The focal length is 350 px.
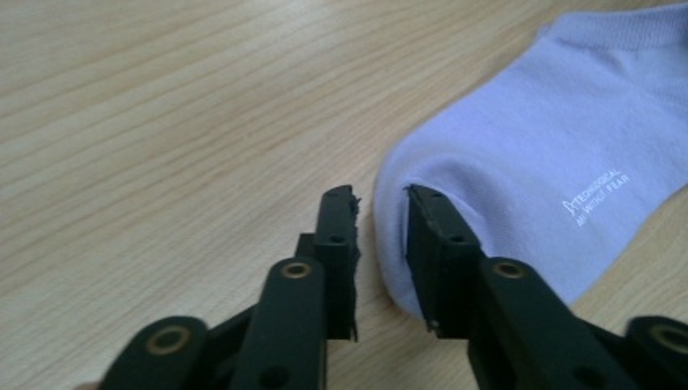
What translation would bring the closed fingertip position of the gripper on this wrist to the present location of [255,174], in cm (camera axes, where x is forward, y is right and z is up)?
(2.0, -4.3, 1.0)

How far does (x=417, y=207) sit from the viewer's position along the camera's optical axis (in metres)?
0.089

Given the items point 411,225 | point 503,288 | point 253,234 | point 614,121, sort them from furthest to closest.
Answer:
point 614,121 > point 253,234 > point 411,225 > point 503,288

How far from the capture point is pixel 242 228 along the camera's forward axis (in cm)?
12.2

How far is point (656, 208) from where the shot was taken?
0.141m

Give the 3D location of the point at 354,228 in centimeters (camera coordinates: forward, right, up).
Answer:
(8.7, 0.3, -0.8)

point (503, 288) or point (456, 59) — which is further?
point (456, 59)

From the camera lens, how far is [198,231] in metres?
0.120

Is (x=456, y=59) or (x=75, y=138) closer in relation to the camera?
(x=75, y=138)

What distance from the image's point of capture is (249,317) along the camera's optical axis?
0.071m

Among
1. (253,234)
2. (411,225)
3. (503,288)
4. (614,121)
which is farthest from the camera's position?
(614,121)

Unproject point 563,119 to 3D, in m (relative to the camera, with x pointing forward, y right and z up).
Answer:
(0.147, 0.092, 0.032)

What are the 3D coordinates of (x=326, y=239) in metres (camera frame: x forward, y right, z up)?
(0.077, -0.004, -0.010)

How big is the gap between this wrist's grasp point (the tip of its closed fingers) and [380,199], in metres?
0.003

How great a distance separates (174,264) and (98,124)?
2.54 inches

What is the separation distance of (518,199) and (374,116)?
0.067 metres

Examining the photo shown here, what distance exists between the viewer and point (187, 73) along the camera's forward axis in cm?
14.7

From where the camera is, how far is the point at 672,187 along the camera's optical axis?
143 mm

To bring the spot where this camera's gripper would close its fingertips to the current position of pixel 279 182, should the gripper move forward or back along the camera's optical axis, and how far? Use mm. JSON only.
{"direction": "forward", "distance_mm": 19}

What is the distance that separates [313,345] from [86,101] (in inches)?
5.50

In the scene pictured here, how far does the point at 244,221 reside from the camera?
0.404 feet

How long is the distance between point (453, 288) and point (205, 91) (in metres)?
0.123

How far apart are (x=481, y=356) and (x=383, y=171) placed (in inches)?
3.11

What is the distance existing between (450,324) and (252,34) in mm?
146

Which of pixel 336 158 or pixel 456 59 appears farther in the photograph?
pixel 456 59

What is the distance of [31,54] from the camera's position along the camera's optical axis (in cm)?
14.2

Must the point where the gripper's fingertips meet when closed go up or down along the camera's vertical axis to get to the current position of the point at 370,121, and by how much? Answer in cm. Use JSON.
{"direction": "up", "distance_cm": 3.3}
